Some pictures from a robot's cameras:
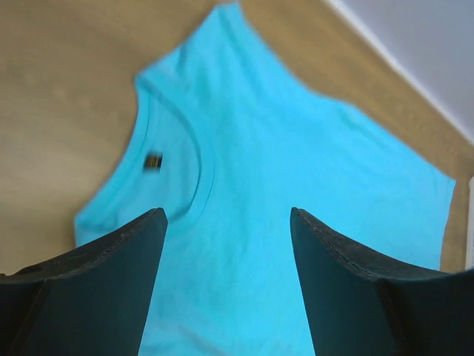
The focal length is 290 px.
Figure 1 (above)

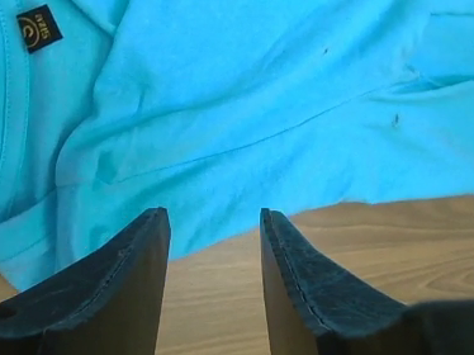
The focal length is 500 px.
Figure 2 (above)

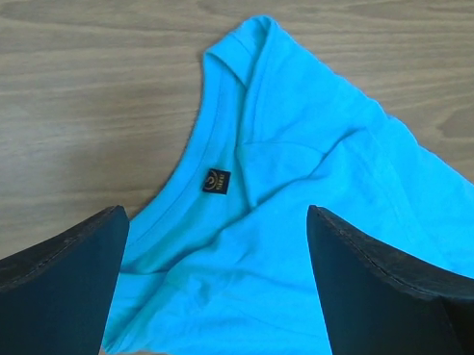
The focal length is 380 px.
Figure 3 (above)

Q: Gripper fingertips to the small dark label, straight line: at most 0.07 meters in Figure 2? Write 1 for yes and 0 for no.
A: 0
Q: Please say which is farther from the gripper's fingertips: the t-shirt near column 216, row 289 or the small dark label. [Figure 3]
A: the t-shirt
